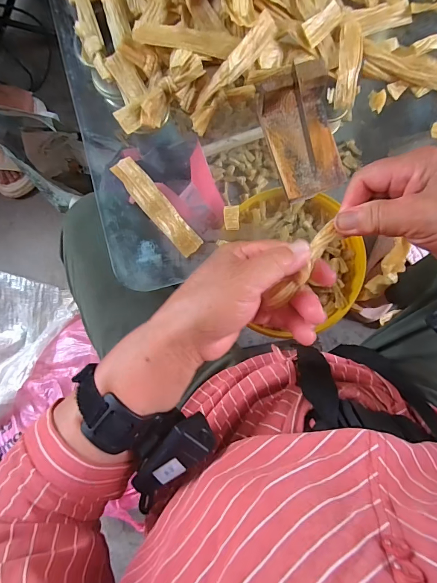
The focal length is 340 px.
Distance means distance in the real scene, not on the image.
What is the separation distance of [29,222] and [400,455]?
91.1cm

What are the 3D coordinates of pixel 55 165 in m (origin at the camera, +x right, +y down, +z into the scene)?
(-0.358, -0.276, 0.747)

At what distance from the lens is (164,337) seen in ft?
0.73

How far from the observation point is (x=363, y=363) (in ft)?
1.29

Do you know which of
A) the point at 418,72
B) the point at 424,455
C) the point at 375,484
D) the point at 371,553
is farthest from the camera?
the point at 418,72

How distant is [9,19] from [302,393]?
1.02 meters

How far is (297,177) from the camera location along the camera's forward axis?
34.0 cm

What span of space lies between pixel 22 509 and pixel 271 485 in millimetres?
167

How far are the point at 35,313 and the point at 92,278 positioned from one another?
0.53 metres

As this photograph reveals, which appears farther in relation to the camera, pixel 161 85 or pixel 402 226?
pixel 161 85

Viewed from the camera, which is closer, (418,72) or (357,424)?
(357,424)

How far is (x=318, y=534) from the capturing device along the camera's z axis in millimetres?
168

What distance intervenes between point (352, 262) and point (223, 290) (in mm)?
451

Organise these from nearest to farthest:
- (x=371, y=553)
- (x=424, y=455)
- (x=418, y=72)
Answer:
1. (x=371, y=553)
2. (x=424, y=455)
3. (x=418, y=72)

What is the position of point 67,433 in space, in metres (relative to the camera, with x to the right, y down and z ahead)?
(-0.106, 0.099, 0.237)

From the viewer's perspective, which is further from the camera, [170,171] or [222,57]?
[170,171]

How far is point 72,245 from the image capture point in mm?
405

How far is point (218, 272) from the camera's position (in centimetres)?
21.9

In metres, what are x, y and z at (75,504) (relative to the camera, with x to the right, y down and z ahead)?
(-0.100, 0.149, 0.237)

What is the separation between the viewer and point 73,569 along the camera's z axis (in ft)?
0.69

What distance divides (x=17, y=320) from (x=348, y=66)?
2.804ft

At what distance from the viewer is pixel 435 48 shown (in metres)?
0.35

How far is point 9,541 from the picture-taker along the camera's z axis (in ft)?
0.70
